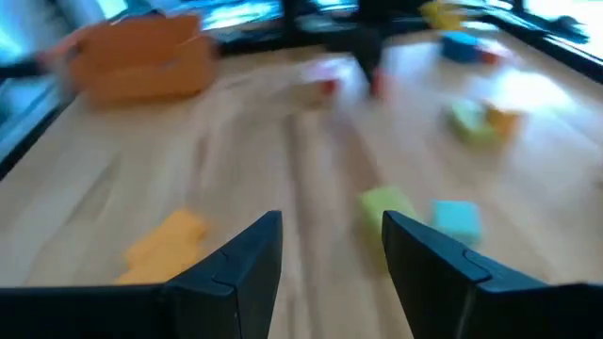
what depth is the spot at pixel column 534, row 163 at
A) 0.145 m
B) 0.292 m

B

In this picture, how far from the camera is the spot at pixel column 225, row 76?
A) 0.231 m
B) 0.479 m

B

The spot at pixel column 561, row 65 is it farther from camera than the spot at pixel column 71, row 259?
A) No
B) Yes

B

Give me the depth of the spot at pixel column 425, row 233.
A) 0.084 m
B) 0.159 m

A

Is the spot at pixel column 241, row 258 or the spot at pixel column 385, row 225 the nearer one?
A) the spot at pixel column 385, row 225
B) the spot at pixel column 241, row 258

B

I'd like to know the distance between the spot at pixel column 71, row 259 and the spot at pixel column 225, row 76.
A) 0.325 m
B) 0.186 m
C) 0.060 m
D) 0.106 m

A

